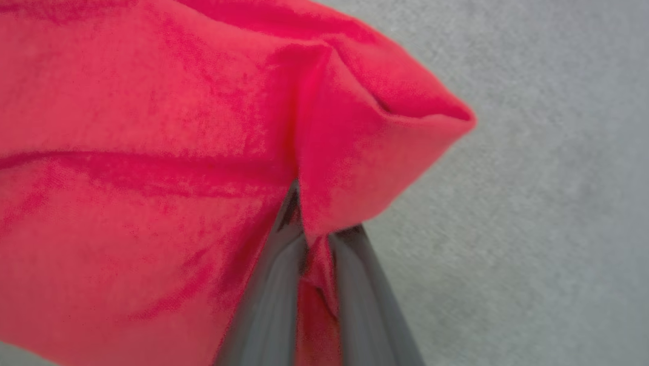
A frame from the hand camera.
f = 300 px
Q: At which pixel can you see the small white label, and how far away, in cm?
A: I can't answer that: there isn't a small white label in the photo.
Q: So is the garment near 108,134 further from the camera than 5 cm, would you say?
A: yes
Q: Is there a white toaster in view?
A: no
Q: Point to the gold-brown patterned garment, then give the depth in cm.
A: This image doesn't seem to have a gold-brown patterned garment in it.
